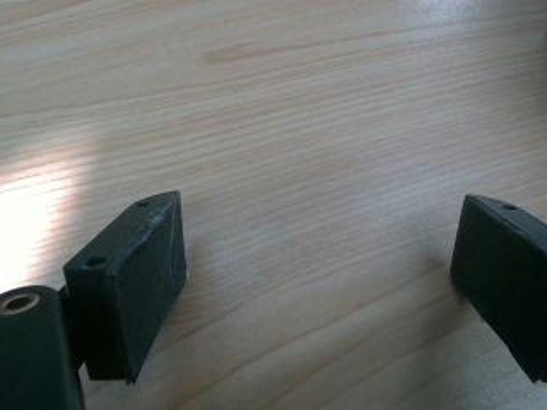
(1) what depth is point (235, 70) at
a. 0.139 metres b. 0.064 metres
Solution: a
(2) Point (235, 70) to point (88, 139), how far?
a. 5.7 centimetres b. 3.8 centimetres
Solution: a
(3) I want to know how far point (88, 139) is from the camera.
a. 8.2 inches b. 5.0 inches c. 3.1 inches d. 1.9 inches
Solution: b
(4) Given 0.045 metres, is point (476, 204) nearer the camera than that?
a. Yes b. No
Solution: b
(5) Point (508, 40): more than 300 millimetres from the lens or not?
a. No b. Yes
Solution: a
